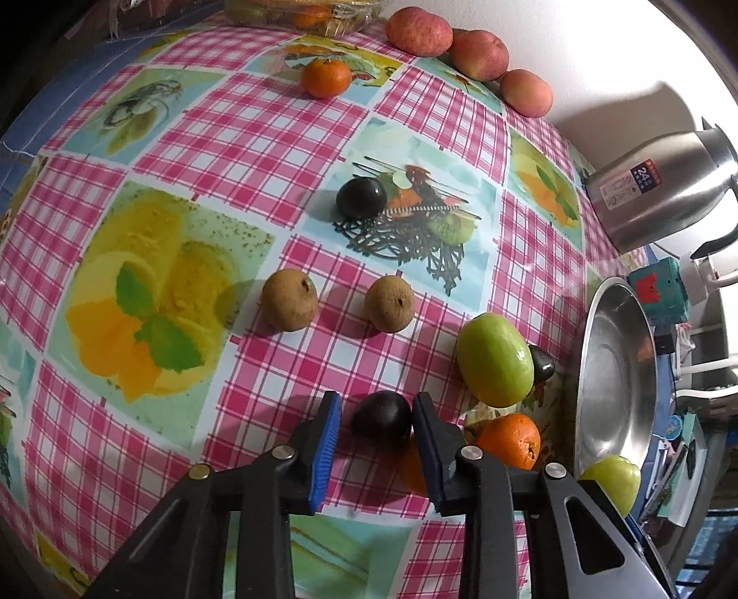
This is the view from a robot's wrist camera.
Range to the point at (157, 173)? I'd estimate 11.5 centimeters.
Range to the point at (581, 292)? I'd estimate 21.5 centimeters.
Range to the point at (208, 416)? I'd estimate 10.9 centimeters.
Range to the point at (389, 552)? I'd estimate 12.1 centimeters.
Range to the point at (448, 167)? I'd estimate 18.3 centimeters.
